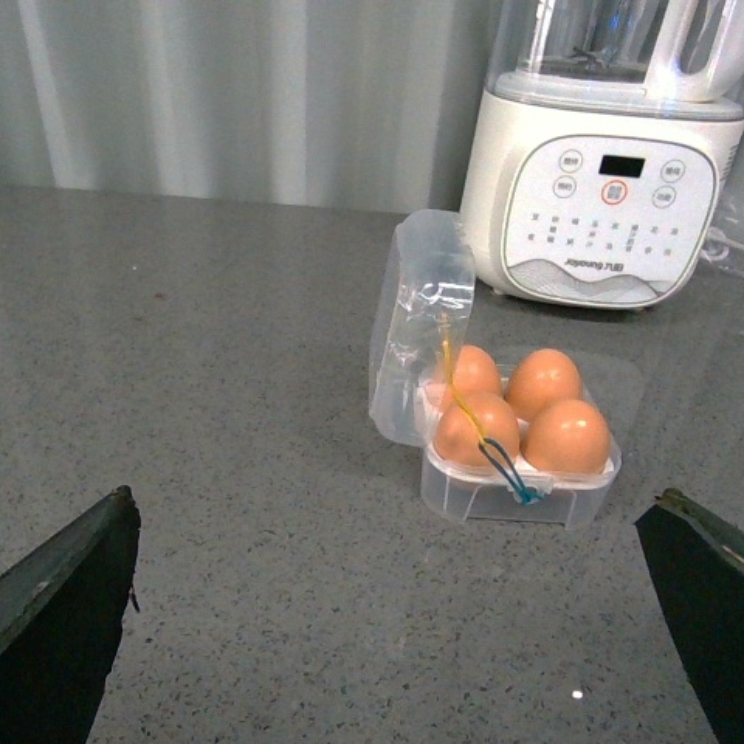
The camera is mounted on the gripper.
<question>Is the egg at (568,440) to your left, gripper-wise? Answer yes or no.</question>
<answer>no</answer>
<question>Quick check: fingertips to the egg at (568,440), along the approach axis, how far? Report lengths in inches. Digits only.</question>
<answer>6.6</answer>
